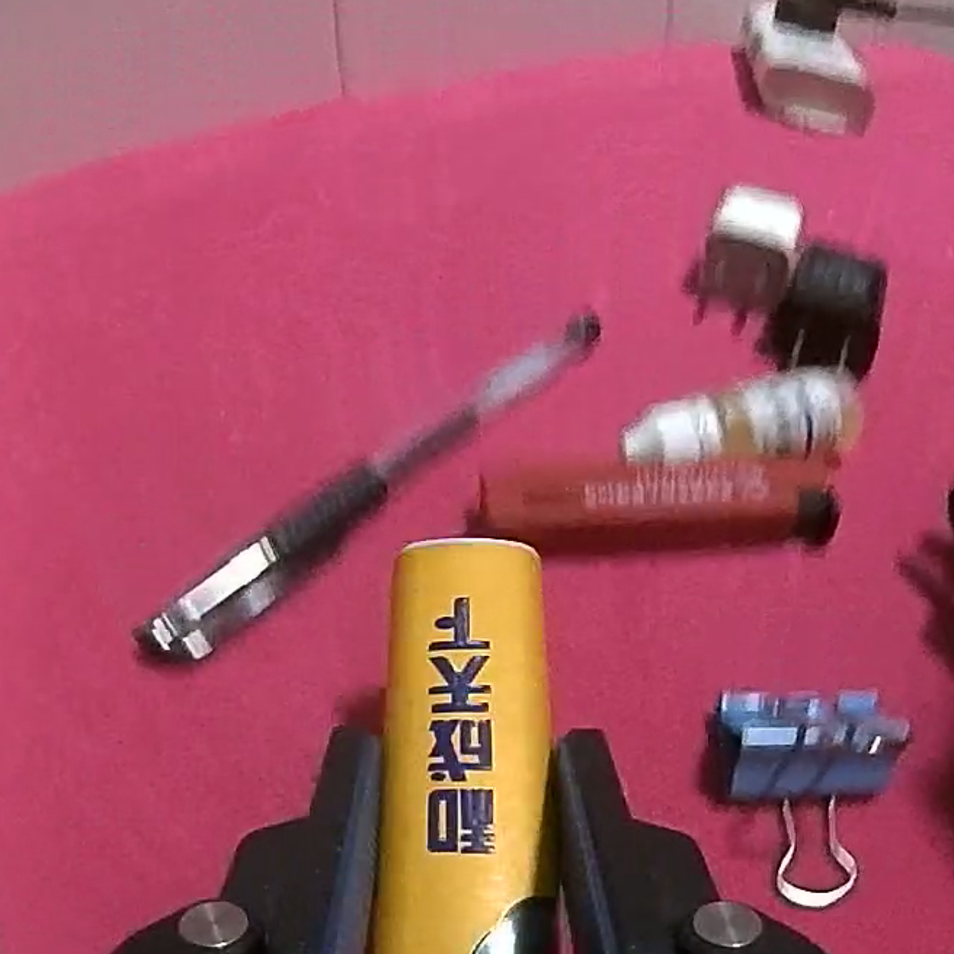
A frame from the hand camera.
**If the camera image were flipped horizontally, on which side of the yellow lighter at <467, 745> would the red lighter at <656, 505> appear, right or left?**
left

**Cutting away the image from the top down, is the small dropper bottle at <751, 418> gone before the yellow lighter at <467, 745>?**
yes

**In a horizontally flipped copy of this photo, which side of the yellow lighter at <467, 745> would the small dropper bottle at <751, 418> be on: left or right?**
left

**Does a rightward nudge carry the blue binder clip toward the centre or away from the centre of the image?**
away from the centre

**Would the red lighter at <656, 505> sit on the left once the photo is rotated through 180 degrees?**
yes

